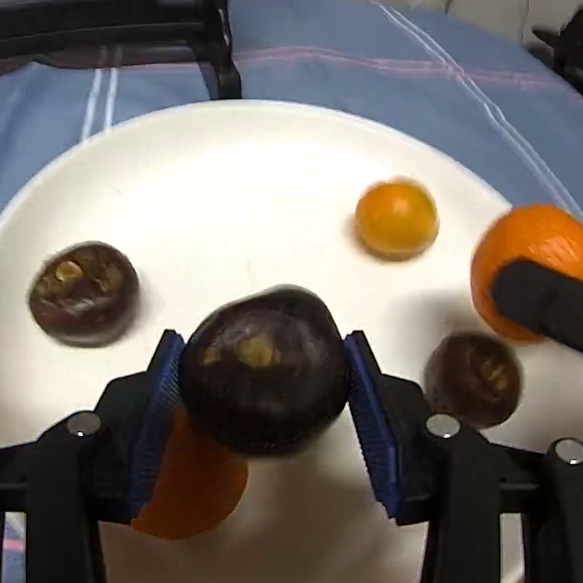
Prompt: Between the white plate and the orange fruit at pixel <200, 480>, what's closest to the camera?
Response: The orange fruit is closer.

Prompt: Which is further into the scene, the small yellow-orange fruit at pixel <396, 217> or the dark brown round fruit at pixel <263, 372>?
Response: The small yellow-orange fruit, by depth.

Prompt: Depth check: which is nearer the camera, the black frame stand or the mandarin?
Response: The mandarin, it seems.

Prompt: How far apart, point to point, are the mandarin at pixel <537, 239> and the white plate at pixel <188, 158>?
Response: About 16.9 cm apart.

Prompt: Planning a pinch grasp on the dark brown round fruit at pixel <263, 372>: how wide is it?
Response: I'd say 4.3 cm.

